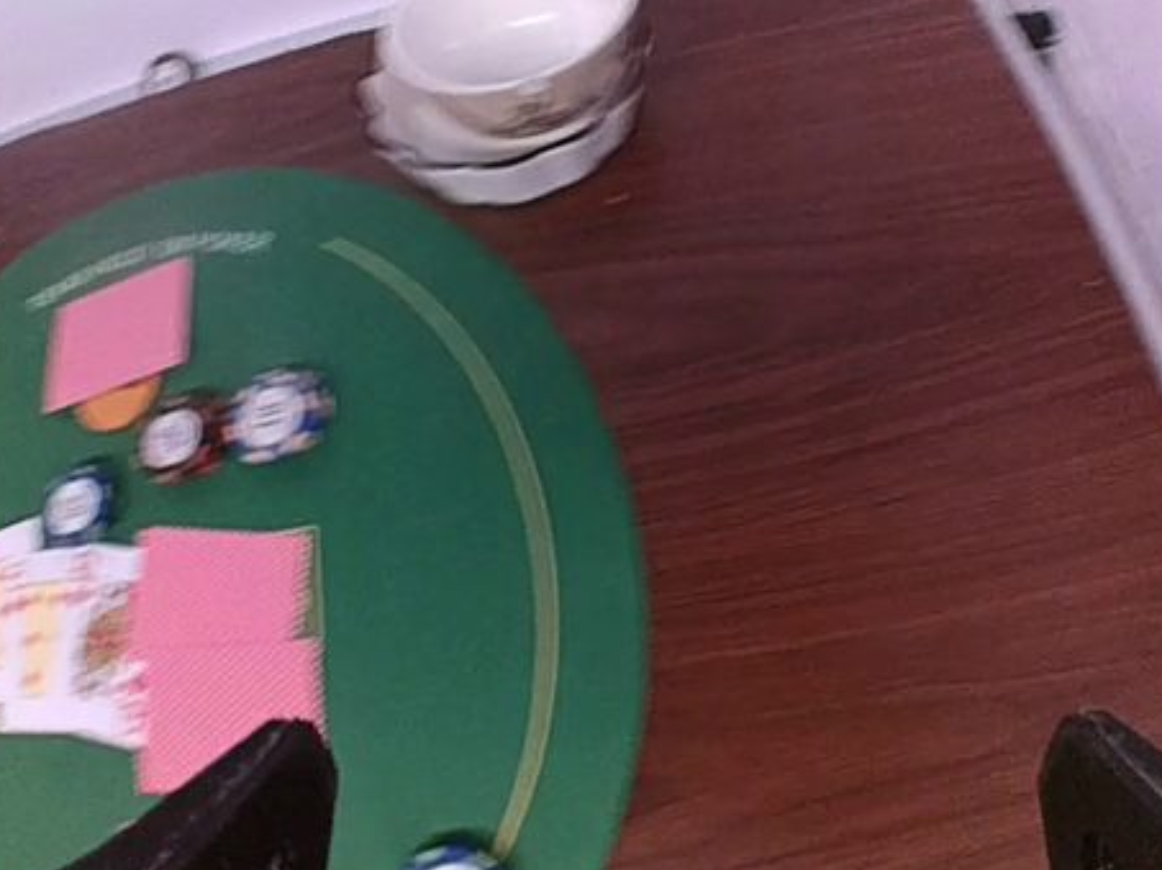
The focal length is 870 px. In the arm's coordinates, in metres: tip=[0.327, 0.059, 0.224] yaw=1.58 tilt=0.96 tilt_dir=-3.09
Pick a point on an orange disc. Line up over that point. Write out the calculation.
Orange disc: pixel (111, 411)
Where the gripper would land: (728, 791)
Gap right in the image ~ -0.295 m
Gap up in the image ~ 0.152 m
Image right, in the arm's axes = (cos(yaw), sin(yaw)) = (cos(1.58), sin(1.58)) = (-0.009, 1.000)
Image up, in the arm's axes = (-sin(yaw), cos(yaw)) = (-1.000, -0.009)
Move = gap right * image right + gap up * image up = -0.295 * (-0.009, 1.000) + 0.152 * (-1.000, -0.009) = (-0.149, -0.296) m
Goal = tip + move = (0.327, 0.059) + (-0.149, -0.296) = (0.178, -0.237) m
Length of the move = sqrt((-0.149)**2 + (-0.296)**2) = 0.331 m
Lined up before moving (within 0.02 m)? 0.331 >= 0.02, so no
